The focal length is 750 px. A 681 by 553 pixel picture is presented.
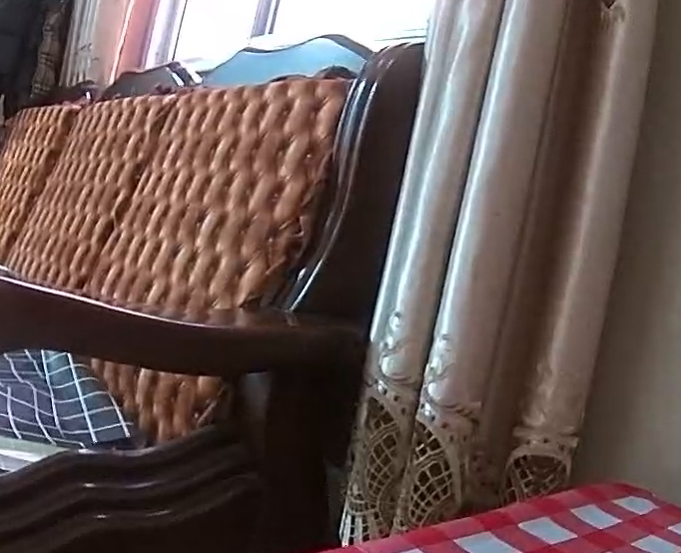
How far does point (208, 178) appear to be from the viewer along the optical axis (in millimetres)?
985

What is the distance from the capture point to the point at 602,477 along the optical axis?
2.206 ft

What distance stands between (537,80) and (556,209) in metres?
0.119

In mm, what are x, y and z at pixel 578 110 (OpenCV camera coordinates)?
(213, -157, 649)

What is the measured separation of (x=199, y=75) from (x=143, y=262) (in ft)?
1.445

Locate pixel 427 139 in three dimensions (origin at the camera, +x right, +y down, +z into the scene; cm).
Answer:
(8.1, -13.1, 69.7)

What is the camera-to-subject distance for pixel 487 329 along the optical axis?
639 millimetres

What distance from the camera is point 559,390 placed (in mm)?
650

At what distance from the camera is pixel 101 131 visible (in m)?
1.383

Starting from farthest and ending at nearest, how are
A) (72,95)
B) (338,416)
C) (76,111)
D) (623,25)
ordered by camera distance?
(72,95), (76,111), (338,416), (623,25)

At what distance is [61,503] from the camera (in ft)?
2.092

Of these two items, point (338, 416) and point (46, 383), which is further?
point (46, 383)

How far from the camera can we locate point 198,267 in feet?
2.990

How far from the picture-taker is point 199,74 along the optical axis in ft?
4.262

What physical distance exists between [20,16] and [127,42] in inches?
15.64

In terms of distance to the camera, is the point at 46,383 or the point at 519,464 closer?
the point at 519,464

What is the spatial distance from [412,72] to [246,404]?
1.305 ft

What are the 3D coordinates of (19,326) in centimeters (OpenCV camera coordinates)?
(-25.1, 3.2, 54.3)

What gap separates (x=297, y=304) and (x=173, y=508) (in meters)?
0.244

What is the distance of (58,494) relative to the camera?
643mm

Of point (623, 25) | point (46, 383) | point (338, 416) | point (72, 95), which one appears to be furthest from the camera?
point (72, 95)

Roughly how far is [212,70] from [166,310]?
27.73 inches

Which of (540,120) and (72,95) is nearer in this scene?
(540,120)
